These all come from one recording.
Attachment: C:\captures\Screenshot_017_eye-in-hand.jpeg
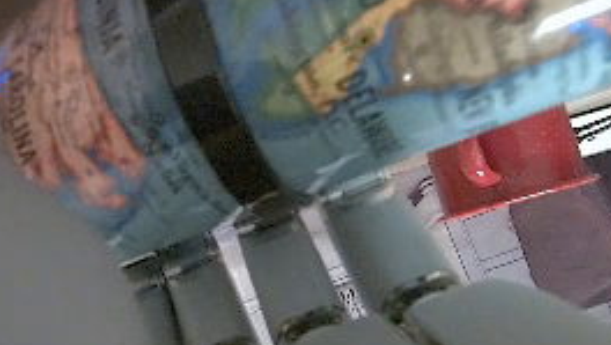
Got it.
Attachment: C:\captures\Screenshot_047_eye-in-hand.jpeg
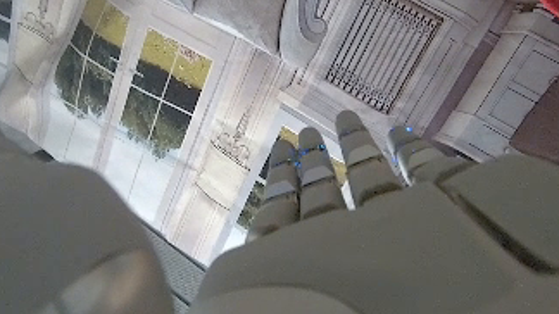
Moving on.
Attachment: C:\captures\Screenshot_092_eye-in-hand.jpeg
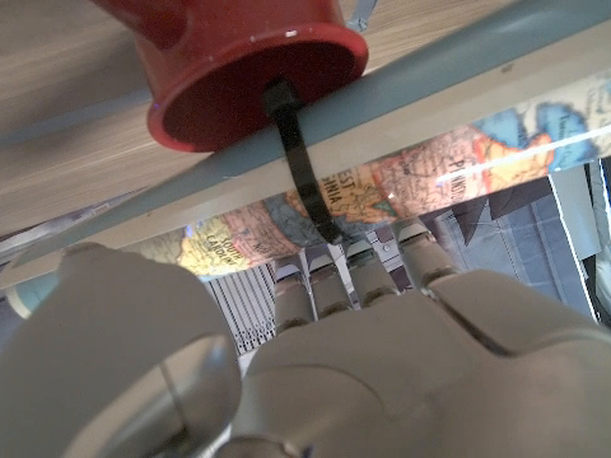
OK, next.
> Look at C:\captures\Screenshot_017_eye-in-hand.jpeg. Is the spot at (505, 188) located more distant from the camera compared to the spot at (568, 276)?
no
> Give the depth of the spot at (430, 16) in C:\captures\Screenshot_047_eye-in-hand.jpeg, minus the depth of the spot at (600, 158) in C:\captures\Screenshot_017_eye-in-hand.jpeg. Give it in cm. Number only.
-15.8
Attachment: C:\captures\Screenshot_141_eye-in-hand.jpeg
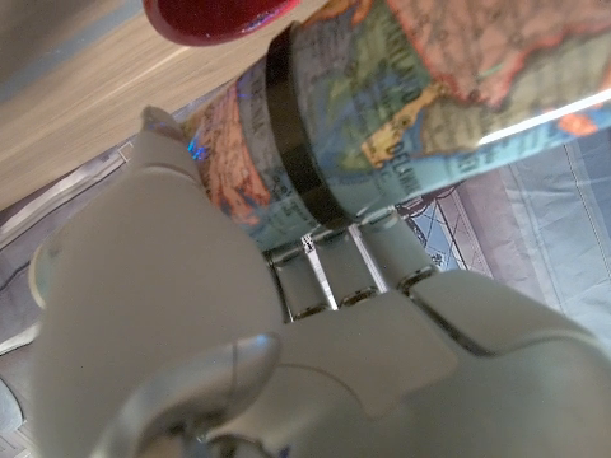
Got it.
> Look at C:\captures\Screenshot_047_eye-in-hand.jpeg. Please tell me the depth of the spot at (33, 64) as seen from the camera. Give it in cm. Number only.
89.5
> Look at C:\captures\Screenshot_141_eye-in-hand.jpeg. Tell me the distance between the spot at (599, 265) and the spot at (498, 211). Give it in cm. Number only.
21.8
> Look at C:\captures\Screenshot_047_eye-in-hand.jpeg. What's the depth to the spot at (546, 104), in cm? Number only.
66.9
